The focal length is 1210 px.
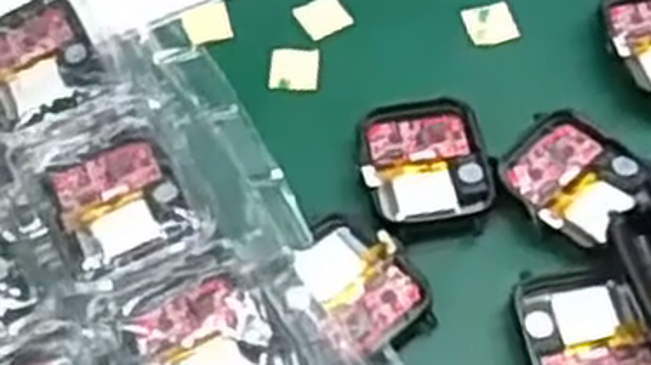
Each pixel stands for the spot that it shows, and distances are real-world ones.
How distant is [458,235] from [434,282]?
0.017 m

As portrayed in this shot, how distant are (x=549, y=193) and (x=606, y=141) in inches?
0.99

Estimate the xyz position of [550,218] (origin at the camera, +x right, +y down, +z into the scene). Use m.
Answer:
(0.065, 0.010, 0.359)

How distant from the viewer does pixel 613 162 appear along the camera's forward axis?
37.3 cm

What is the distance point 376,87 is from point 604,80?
72 mm

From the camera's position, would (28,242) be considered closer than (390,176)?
Yes

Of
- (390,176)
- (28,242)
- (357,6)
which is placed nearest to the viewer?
(28,242)

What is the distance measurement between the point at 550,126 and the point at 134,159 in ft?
0.419

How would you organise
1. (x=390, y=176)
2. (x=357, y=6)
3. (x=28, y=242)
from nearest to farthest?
(x=28, y=242), (x=390, y=176), (x=357, y=6)

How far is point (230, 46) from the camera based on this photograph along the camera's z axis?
408mm

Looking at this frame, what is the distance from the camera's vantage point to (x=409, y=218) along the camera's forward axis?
36.6 cm

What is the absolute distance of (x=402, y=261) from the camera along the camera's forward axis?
1.178 ft

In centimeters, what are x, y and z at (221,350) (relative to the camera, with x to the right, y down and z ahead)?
(-2.7, 4.4, 32.0)

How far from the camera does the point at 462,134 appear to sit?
37.8 centimetres

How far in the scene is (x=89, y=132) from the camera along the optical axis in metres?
0.352

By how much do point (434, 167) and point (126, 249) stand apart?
0.099 metres

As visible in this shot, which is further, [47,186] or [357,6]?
[357,6]

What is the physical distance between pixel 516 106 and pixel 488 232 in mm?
46

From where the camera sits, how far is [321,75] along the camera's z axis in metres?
0.400

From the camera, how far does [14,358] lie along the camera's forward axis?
1.041ft

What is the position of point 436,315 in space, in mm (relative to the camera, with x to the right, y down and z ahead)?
(32, 38, 355)

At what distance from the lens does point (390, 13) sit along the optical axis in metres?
0.414
